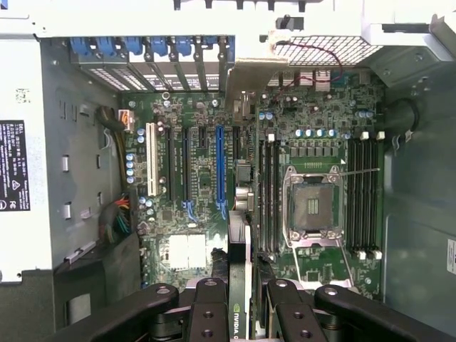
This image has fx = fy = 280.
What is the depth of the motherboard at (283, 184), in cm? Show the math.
Actual size ≈ 31.6 cm
Edge pixels: (129, 184), (381, 184)
Size in the image = 381 - 129 = 252 px
Depth = focal length × actual size / size in the image = 280 × 31.6 / 252 = 35.1 cm
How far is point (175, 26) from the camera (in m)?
0.190
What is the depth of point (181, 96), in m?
0.341
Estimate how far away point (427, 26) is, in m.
0.212
